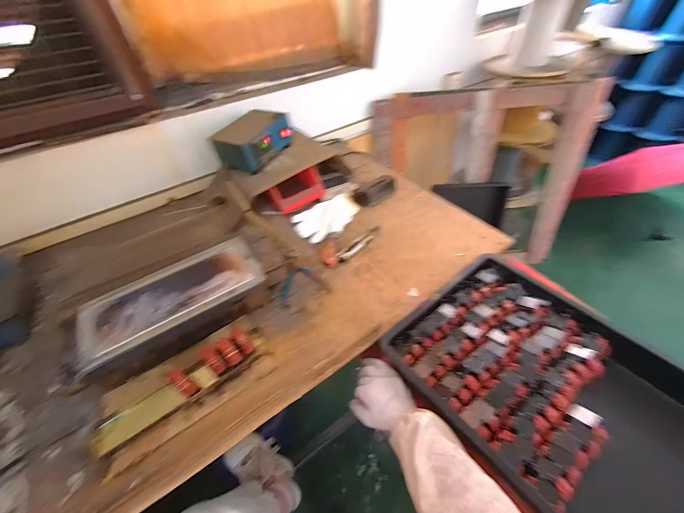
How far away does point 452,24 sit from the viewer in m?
1.267

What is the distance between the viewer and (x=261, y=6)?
34.02 inches

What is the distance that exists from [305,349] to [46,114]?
90.9 cm

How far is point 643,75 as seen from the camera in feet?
6.213

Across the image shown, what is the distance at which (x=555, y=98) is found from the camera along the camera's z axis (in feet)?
4.080

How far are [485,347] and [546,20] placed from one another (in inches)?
58.37

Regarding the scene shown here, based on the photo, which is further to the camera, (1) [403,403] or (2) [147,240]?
(2) [147,240]

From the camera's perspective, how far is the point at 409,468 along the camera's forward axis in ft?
1.391

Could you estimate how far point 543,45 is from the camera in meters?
1.297

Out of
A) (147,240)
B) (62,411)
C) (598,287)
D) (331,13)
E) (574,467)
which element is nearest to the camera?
(574,467)

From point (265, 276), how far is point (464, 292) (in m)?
0.442

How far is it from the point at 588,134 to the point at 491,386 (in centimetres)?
136.0

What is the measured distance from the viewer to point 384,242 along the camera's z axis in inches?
31.35

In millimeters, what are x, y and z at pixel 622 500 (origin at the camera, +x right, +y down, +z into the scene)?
(419, 363, 431)

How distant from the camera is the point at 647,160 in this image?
5.141 feet

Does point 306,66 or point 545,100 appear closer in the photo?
point 306,66

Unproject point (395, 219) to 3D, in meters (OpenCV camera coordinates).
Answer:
(0.159, -0.109, 0.851)

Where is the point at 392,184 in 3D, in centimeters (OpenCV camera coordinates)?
(16.3, -23.3, 93.1)

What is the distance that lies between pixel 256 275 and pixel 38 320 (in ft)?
1.732

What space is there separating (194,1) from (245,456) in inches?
48.25

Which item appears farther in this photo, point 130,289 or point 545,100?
point 545,100

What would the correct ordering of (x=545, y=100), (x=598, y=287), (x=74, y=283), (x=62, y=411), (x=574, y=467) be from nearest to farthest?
1. (x=574, y=467)
2. (x=62, y=411)
3. (x=74, y=283)
4. (x=545, y=100)
5. (x=598, y=287)

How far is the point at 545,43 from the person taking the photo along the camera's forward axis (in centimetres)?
128.5
